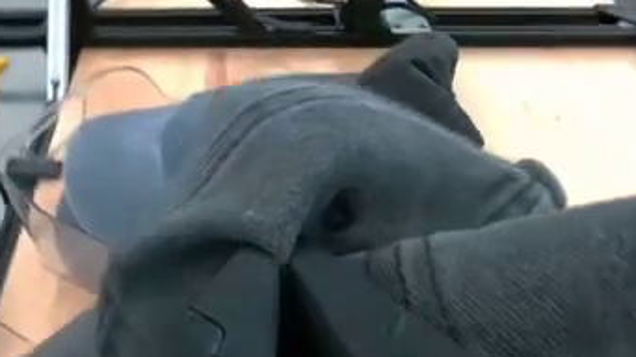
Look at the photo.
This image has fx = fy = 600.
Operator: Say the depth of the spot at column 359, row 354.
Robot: 0.065 m
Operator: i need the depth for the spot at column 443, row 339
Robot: 0.070 m
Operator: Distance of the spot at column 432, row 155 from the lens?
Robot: 0.136 m
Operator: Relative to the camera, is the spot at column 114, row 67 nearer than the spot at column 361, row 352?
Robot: nope
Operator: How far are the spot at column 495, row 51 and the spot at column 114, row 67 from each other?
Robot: 0.465 m
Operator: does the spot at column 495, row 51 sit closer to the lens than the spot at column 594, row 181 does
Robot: nope
